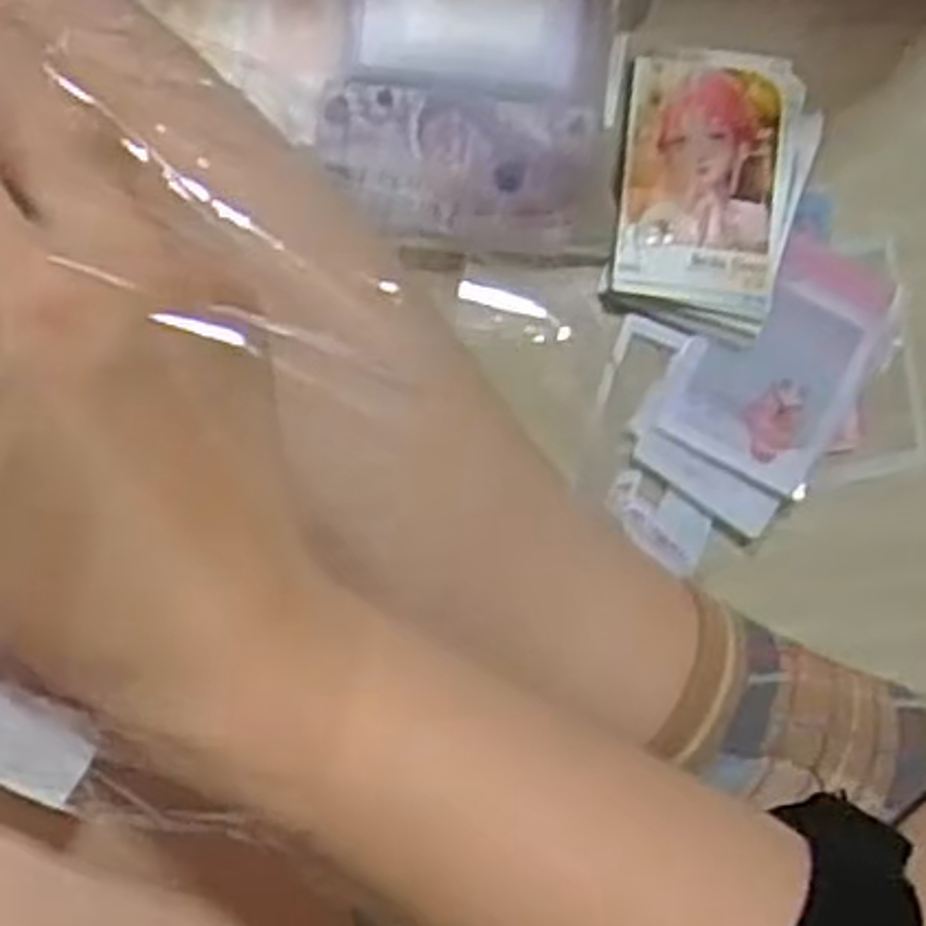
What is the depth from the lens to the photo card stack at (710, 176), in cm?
47.3
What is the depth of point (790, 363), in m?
0.48
